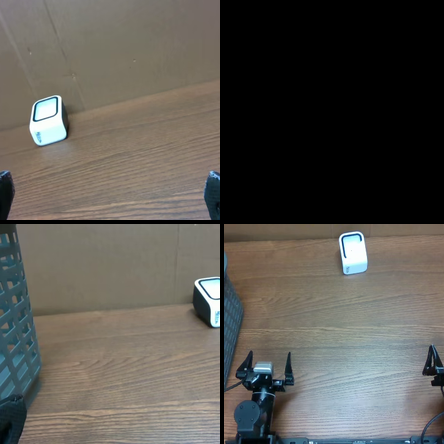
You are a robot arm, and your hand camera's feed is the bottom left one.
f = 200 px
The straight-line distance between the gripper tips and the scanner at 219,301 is 44.6 centimeters.
